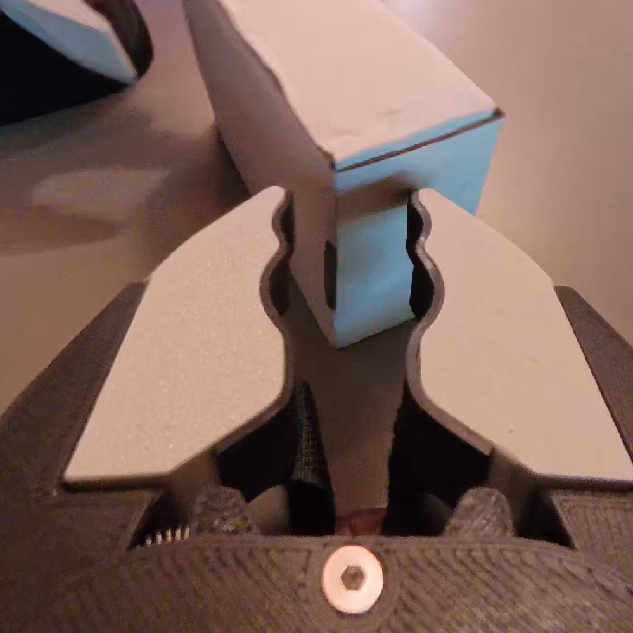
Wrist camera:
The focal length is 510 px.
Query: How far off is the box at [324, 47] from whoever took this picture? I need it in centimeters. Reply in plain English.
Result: Measured from the camera, the box at [324, 47] is 14.0 cm away.
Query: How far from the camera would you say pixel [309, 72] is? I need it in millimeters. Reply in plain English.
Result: Seen from the camera, pixel [309, 72] lies at a depth of 136 mm.
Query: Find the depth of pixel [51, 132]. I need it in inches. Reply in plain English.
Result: The range from the camera to pixel [51, 132] is 10.9 in.
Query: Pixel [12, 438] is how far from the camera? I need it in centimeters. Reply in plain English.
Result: Pixel [12, 438] is at a depth of 7.4 cm.
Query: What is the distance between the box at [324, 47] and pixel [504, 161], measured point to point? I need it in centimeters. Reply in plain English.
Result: From the box at [324, 47] to pixel [504, 161] it is 15.5 cm.
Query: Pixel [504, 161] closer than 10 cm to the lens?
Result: no
